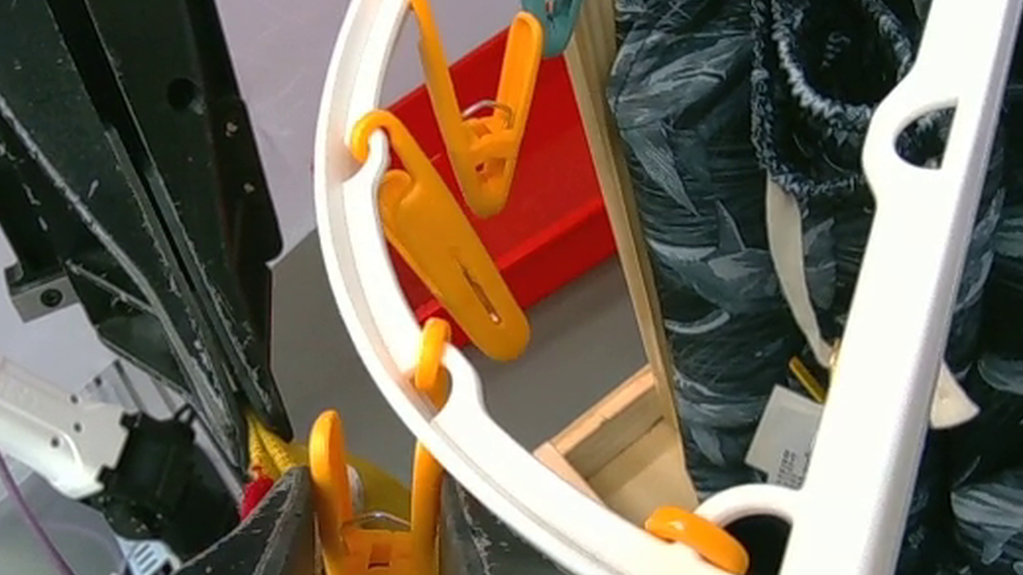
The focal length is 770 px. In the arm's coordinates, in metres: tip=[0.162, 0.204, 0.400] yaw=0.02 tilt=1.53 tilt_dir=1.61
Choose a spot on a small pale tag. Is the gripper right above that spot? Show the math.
Small pale tag: pixel (778, 428)
Where the gripper would land: (379, 483)
Error right in the picture ≈ 0.099 m
Error up in the picture ≈ 0.144 m
Picture right, in the arm's axes = (cos(yaw), sin(yaw)) = (cos(0.02), sin(0.02)) = (1.000, 0.020)
Picture up, in the arm's axes = (-sin(yaw), cos(yaw)) = (-0.020, 1.000)
Move = error right × picture right + error up × picture up = 0.099 × (1.000, 0.020) + 0.144 × (-0.020, 1.000) = (0.096, 0.146) m
Goal = tip + move = (0.162, 0.204) + (0.096, 0.146) = (0.258, 0.350) m
Length of the move = √(0.096² + 0.146²) = 0.175 m
Lined up (within 0.02 m)? 0.175 ≥ 0.02, so no
